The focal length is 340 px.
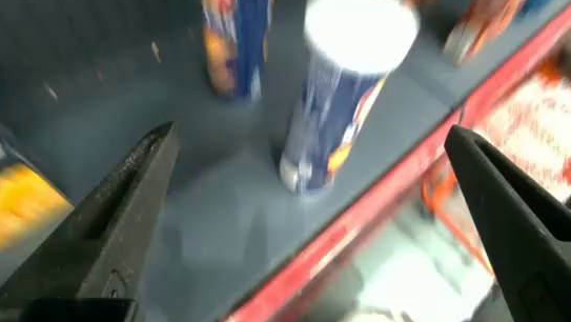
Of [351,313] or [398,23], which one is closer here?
[398,23]

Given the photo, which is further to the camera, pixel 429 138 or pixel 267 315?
pixel 429 138

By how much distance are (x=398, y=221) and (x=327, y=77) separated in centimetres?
22.6

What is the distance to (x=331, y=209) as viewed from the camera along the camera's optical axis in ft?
1.22

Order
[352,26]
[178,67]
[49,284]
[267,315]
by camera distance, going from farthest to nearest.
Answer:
[178,67]
[267,315]
[352,26]
[49,284]

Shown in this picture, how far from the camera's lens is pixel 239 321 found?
12.00 inches

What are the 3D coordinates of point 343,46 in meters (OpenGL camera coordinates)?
(0.032, 0.064, -0.194)

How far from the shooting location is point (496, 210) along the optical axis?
97 millimetres

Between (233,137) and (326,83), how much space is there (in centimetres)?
18.5

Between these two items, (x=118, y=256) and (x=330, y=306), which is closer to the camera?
(x=118, y=256)

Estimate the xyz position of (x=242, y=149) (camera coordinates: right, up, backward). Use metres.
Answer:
(-0.047, 0.012, -0.378)

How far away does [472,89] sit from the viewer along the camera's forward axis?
50.7 cm

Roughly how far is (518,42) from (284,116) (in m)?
0.45

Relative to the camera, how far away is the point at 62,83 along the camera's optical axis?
0.36 meters

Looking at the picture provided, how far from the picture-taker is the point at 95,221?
3.27 inches

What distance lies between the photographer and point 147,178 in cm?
9.9

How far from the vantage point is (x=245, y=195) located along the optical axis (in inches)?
14.01

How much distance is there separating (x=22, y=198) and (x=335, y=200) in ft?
0.93

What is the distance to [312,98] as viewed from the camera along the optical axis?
0.24 meters

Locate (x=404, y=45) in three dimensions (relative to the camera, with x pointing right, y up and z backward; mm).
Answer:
(68, 66, -197)

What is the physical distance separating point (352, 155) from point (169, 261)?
0.23 m

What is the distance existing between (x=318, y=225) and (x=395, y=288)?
0.332 feet

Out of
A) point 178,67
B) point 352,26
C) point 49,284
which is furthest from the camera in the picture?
point 178,67
